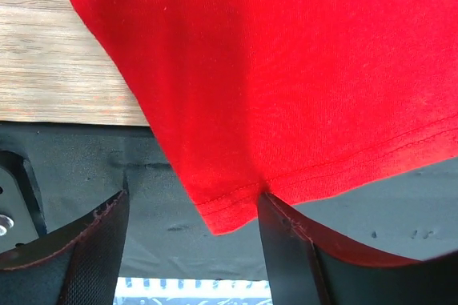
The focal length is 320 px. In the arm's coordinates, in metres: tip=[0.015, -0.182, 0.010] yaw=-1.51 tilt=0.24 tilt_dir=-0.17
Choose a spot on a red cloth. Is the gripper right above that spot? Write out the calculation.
Red cloth: pixel (302, 84)
Going straight down, the gripper lands at: (195, 198)
Offset right in the image ≈ 0.042 m
Offset up in the image ≈ 0.057 m
Image right, in the arm's axes = (cos(yaw), sin(yaw)) = (cos(-1.51), sin(-1.51)) = (0.061, -0.998)
Image up, in the arm's axes = (-sin(yaw), cos(yaw)) = (0.998, 0.061)
Move = offset right * image right + offset up * image up = 0.042 * (0.061, -0.998) + 0.057 * (0.998, 0.061) = (0.059, -0.038) m
Goal = tip + move = (0.015, -0.182) + (0.059, -0.038) = (0.074, -0.220) m
Distance to move = sqrt(0.059^2 + (-0.038)^2) = 0.070 m
Lined up (within 0.02 m)? 0.070 >= 0.02, so no
